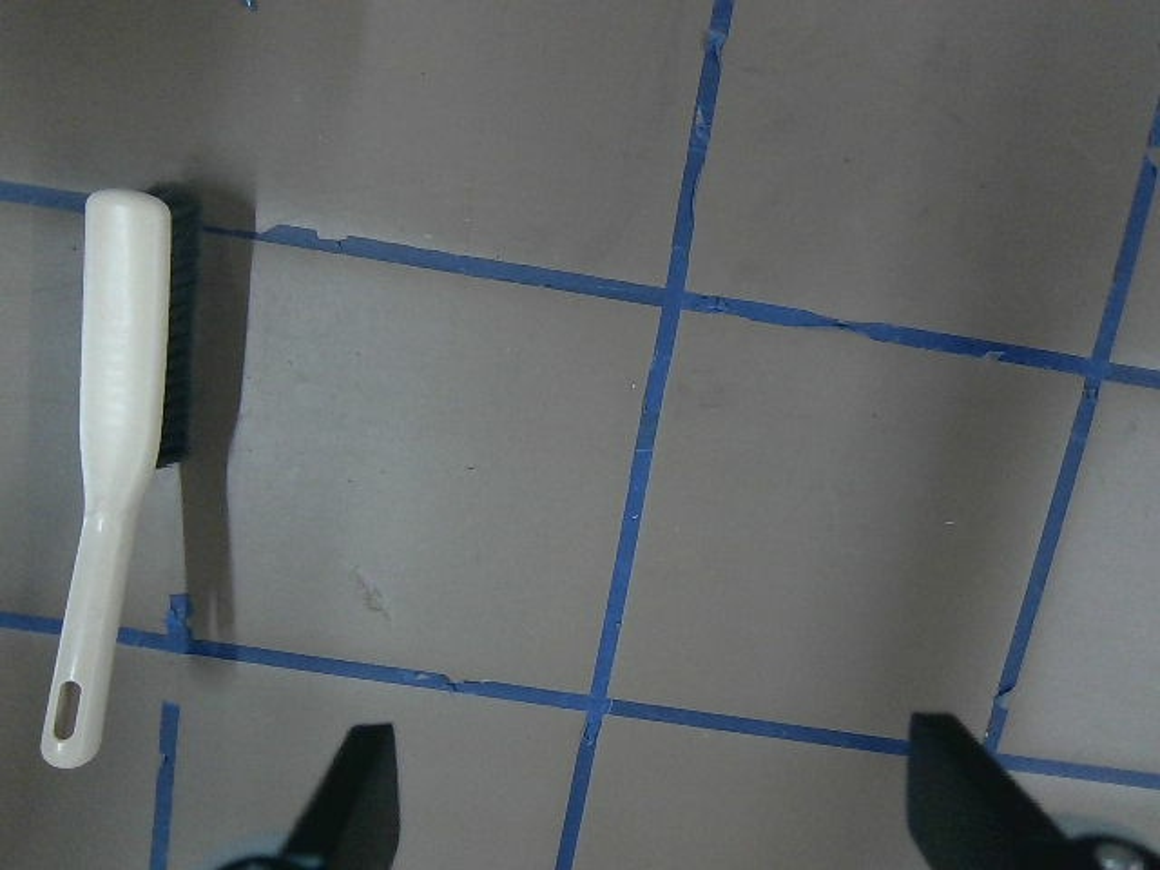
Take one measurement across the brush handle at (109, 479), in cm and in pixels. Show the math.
Actual size ≈ 27.8 cm
Opposite edges: (86, 762), (133, 193)
Size in pixels = √((133 - 86)² + (762 - 193)²) = 571 px
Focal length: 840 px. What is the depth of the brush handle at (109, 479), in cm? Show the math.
Distance from the camera = focal length × actual size / size in pixels = 840 × 27.8 / 571 = 40.9 cm
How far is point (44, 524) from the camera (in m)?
0.471
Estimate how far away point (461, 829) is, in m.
0.511
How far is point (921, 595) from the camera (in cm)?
48.5
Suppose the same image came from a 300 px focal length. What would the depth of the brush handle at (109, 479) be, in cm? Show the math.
Distance from the camera = focal length × actual size / size in pixels = 300 × 27.8 / 571 = 14.6 cm
